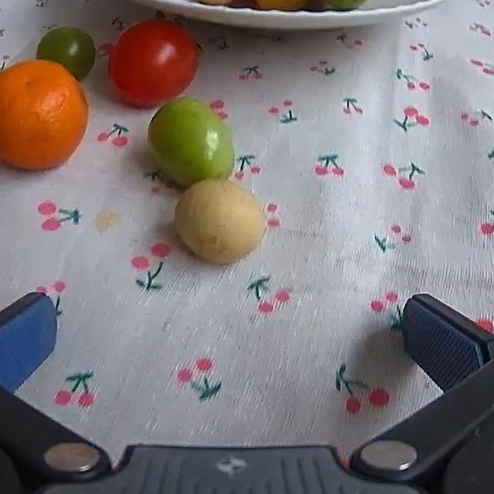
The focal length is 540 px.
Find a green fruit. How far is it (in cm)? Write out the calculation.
Position in the image: (191, 141)
Endpoints: (150, 150), (231, 131)
Span in the image = sqrt((231 - 150)**2 + (150 - 131)**2) = 83 px
Physical span ~ 2.8 cm
Distance from the camera = focal length * physical span / span in the image = 540 * 2.8 / 83 = 18.2 cm
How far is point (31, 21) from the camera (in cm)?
28.6
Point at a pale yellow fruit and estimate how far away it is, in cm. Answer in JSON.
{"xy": [220, 219], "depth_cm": 15.4}
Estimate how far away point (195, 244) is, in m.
0.158
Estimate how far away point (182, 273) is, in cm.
16.1
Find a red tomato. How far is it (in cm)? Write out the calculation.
Position in the image: (153, 61)
Endpoints: (110, 83), (195, 41)
Span in the image = sqrt((195 - 110)**2 + (83 - 41)**2) = 95 px
Physical span ~ 3.8 cm
Distance from the camera = focal length * physical span / span in the image = 540 * 3.8 / 95 = 21.6 cm
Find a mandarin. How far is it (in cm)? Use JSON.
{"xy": [33, 115], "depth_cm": 17.5}
